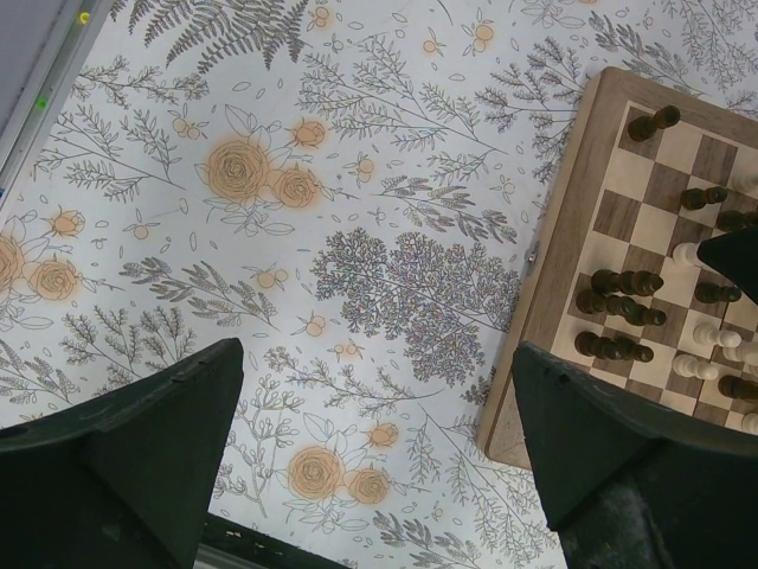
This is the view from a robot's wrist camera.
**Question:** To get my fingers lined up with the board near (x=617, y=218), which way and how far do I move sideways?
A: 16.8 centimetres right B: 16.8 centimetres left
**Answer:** A: 16.8 centimetres right

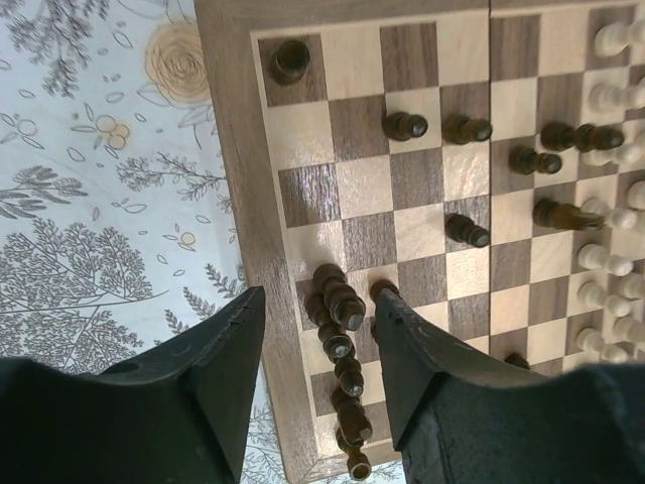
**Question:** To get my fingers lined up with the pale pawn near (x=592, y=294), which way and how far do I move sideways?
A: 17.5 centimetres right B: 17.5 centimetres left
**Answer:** A: 17.5 centimetres right

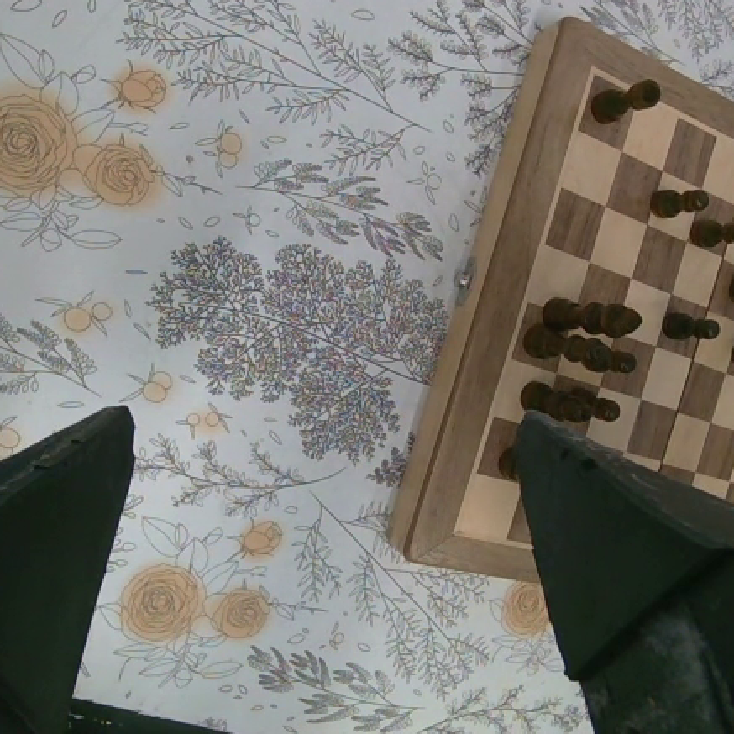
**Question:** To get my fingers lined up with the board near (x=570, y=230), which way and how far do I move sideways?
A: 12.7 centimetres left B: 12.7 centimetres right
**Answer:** B: 12.7 centimetres right

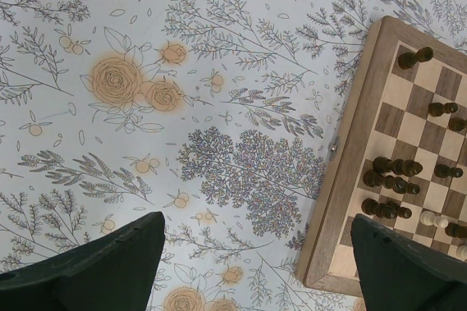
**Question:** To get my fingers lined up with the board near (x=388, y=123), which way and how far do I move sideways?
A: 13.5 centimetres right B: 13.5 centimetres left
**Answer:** A: 13.5 centimetres right

